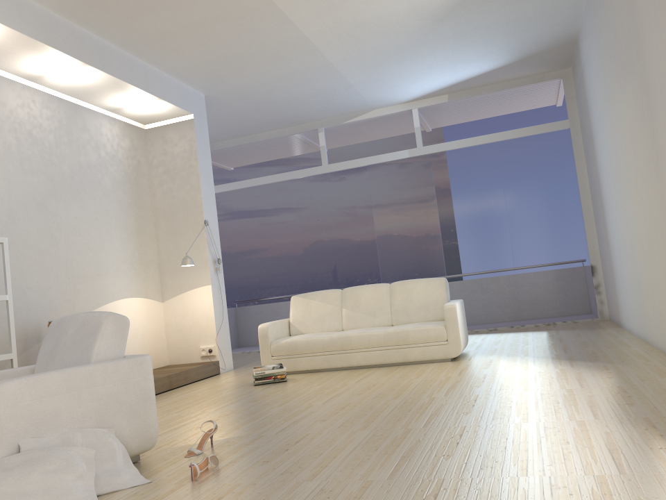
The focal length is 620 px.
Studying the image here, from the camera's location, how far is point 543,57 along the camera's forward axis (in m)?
8.22

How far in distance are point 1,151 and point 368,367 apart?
13.3 feet

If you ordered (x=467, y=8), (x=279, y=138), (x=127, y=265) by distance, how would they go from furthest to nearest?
1. (x=279, y=138)
2. (x=127, y=265)
3. (x=467, y=8)

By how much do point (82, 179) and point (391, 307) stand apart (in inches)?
143

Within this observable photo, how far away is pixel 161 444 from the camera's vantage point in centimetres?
377

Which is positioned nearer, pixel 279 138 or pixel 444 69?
pixel 444 69

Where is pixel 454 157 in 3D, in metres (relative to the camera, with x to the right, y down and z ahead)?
(1.83, -1.39, 9.27)

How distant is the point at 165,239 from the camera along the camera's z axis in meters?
7.74

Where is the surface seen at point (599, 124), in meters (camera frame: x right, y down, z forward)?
(2.95, -1.39, 6.84)

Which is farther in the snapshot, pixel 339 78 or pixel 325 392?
pixel 339 78

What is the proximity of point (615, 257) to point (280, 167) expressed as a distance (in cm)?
921

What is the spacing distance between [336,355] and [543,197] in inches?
169

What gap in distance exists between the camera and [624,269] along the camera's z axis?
6.53m

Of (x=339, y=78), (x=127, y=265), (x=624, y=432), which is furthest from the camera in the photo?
(x=339, y=78)

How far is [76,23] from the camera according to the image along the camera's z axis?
5.73 metres

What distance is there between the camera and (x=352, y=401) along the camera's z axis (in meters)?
4.52

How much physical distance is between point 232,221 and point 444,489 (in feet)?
40.4

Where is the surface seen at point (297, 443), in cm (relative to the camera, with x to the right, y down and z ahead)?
(-19, 107, 339)

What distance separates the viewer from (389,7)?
620cm

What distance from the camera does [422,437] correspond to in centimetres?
319

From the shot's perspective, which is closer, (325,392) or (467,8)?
(325,392)

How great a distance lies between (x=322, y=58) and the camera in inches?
288

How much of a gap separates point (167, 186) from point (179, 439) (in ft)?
14.8
